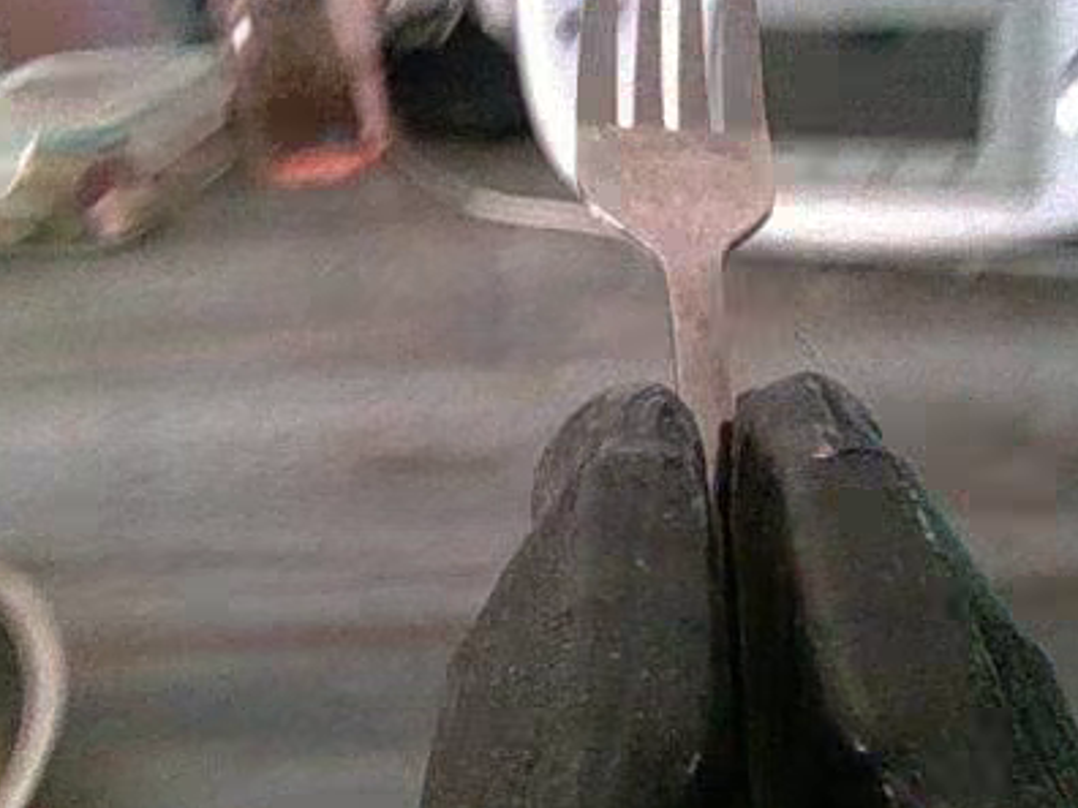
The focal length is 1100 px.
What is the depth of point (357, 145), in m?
0.566
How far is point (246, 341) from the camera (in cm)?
40.0
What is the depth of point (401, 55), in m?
0.582
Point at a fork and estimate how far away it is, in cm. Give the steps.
Pixel: (684, 191)
Edge pixels: (578, 152), (769, 152)
Span in the image = 769 - 578 = 191 px
Actual span: about 2.2 cm
Distance = focal length * actual span / span in the image = 1100 * 2.2 / 191 = 12.7 cm
